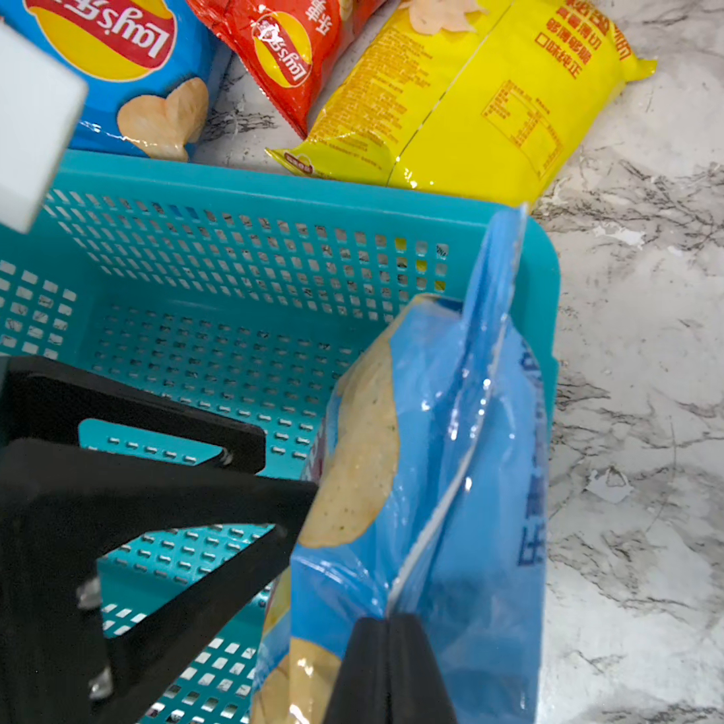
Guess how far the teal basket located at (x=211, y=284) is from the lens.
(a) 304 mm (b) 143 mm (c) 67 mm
(a)
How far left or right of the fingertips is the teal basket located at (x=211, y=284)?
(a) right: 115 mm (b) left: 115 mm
(b)
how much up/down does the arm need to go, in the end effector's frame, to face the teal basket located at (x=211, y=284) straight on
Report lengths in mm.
up: 14 mm
